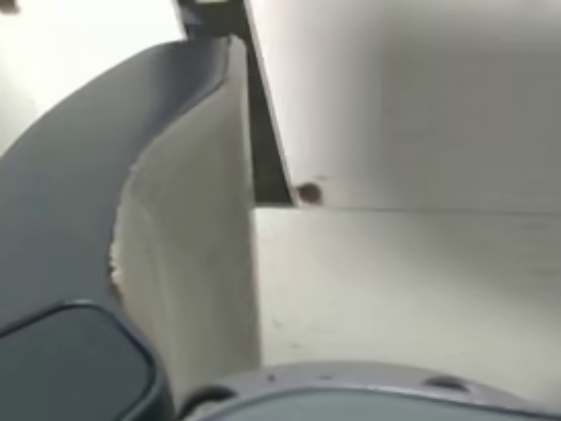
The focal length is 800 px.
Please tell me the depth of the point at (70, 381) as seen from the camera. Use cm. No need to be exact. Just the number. 7
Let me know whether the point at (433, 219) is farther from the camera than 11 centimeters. yes
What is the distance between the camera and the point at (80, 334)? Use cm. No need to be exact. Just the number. 7
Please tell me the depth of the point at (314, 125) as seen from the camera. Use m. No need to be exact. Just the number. 0.22
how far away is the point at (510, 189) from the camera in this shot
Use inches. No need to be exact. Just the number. 9
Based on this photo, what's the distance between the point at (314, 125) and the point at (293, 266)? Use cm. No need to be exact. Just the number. 6
